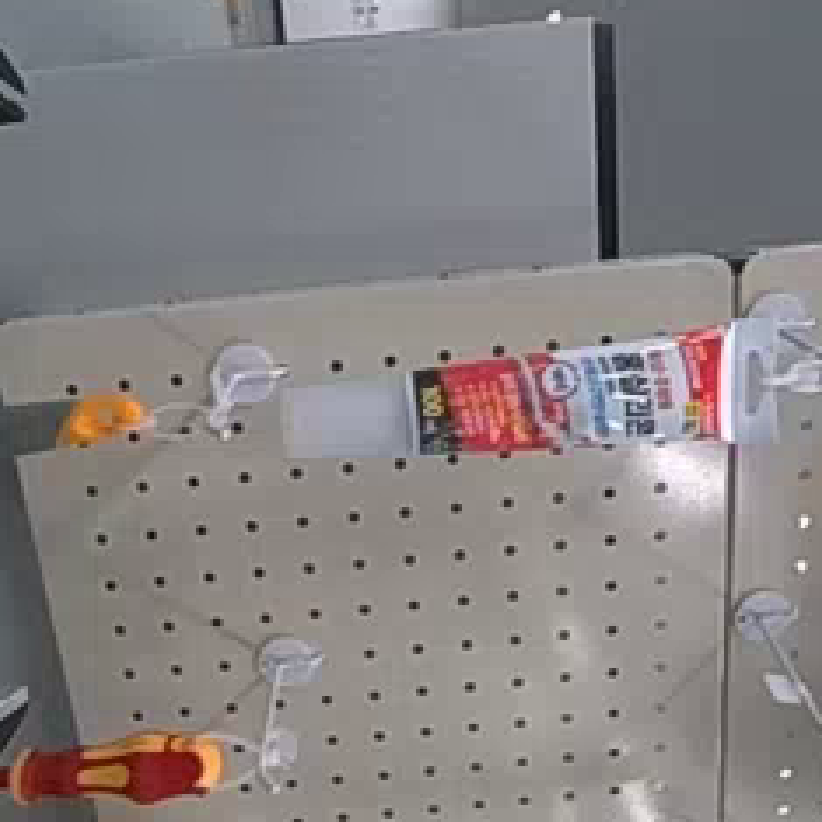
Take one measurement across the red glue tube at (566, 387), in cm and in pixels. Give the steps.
Real span ≈ 20.1 cm
Endpoints: (283, 399), (762, 380)
Span in pixels = √((762 - 283)² + (399 - 380)²) = 479 px
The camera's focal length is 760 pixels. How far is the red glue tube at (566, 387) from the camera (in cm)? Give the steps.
Distance from the camera = focal length · real span / span in pixels = 760 · 20.1 / 479 = 31.9 cm
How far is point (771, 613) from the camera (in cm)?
44.5
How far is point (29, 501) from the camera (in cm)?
42.4
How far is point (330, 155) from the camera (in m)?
0.41
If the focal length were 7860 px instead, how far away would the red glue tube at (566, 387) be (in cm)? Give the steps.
Distance from the camera = focal length · real span / span in pixels = 7860 · 20.1 / 479 = 329.8 cm
